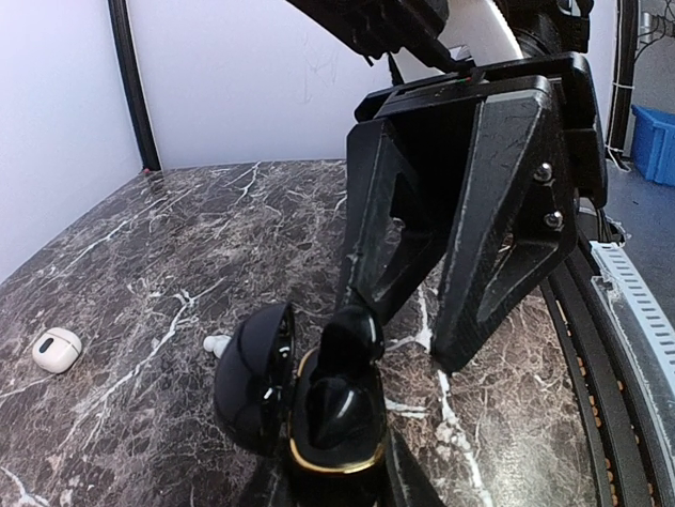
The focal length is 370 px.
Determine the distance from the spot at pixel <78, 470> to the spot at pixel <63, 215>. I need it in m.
About 0.544 meters.
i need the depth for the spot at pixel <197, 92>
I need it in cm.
About 69.1 centimeters.
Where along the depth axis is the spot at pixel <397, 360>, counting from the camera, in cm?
About 25.8 centimeters.
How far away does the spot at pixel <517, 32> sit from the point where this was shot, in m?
About 0.141 meters.
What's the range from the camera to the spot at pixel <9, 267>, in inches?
About 16.9 inches.
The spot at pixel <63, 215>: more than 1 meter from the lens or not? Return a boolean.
False
